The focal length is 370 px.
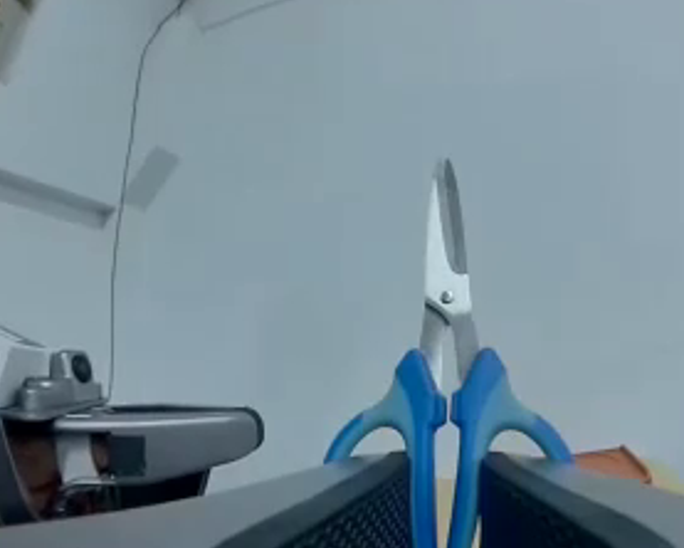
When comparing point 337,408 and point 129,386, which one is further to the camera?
point 129,386

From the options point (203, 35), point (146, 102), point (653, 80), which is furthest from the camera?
point (203, 35)

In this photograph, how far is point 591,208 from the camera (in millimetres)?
700

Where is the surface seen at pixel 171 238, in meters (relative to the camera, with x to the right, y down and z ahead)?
(-0.510, -0.104, 1.119)

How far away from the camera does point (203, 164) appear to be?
1.110 meters

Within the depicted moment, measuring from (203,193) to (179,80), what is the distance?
0.424 meters

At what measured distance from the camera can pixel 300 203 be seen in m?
0.968

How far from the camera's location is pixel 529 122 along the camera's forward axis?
30.47 inches

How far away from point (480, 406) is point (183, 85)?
1395mm

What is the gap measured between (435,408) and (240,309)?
93.9 centimetres

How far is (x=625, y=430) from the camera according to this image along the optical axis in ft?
2.021

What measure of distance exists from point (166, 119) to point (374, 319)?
879 mm

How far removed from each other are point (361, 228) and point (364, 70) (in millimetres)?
448

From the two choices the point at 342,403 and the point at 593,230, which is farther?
the point at 342,403

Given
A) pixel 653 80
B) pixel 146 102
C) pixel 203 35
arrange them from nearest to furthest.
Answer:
pixel 653 80 → pixel 146 102 → pixel 203 35

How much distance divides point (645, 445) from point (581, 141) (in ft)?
2.396

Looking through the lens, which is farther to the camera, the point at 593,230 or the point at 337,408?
the point at 337,408

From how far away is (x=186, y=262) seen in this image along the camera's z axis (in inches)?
42.70

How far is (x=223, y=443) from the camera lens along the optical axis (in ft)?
0.630

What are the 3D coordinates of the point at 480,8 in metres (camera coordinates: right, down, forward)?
(0.343, -0.747, 0.854)

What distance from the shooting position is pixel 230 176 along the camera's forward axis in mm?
1064

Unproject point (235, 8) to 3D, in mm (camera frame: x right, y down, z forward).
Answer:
(-411, -903, 1165)

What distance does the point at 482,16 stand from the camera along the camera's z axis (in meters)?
0.848
